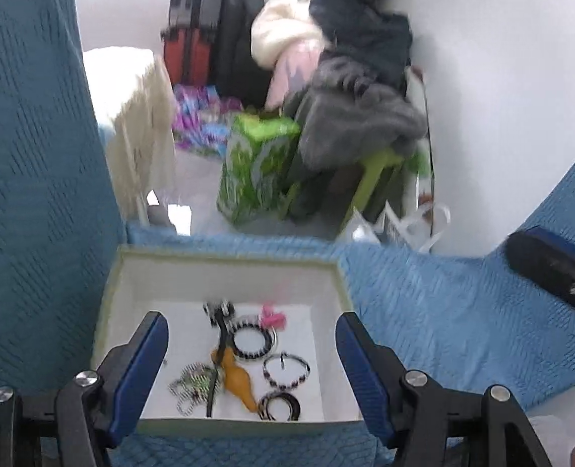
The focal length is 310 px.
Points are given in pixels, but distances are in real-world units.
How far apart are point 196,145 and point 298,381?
112.2 centimetres

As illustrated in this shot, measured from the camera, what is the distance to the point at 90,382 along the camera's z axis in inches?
2.49

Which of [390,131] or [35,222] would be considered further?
[390,131]

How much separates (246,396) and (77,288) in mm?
219

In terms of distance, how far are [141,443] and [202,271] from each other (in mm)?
207

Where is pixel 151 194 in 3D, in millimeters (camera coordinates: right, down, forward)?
(-493, -145, 1053)

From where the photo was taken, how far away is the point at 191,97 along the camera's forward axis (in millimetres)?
1339

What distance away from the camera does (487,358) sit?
44.4 centimetres

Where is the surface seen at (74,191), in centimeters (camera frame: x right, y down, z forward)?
(-22.1, -4.5, 26.8)

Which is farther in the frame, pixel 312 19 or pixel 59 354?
pixel 312 19

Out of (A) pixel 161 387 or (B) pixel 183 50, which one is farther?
(B) pixel 183 50

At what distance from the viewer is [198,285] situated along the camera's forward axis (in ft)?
1.15

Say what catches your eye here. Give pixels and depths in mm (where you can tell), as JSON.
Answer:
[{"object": "black hair stick", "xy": [219, 350], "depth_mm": 324}, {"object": "green carton", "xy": [257, 163], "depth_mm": 875}, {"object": "dark bangle", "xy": [280, 406]}, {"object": "black coil hair tie", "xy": [253, 339]}, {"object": "pink clip", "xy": [272, 316], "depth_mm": 386}, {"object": "red bead bracelet", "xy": [285, 369]}]

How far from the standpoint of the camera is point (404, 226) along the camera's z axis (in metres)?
0.81

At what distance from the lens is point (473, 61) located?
0.71 m

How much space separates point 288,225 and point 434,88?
2.363 ft

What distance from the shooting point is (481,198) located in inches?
28.64

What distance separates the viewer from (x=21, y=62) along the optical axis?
0.14m
